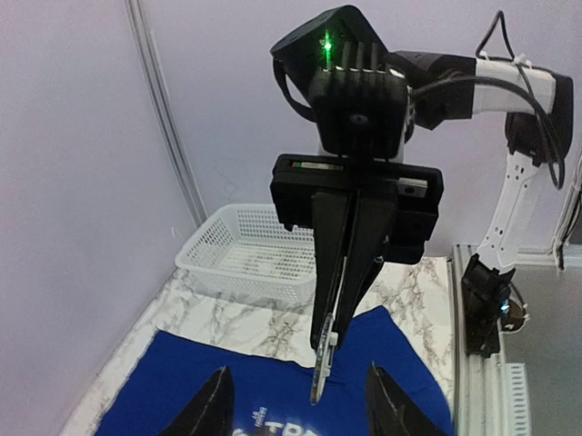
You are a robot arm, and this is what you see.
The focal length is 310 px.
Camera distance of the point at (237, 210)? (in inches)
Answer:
33.3 inches, roughly.
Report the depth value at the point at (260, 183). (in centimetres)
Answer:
Close to 79.7 centimetres.
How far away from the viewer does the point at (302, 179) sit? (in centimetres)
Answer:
About 17.6 centimetres from the camera.
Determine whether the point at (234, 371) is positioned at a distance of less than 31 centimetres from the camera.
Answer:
no
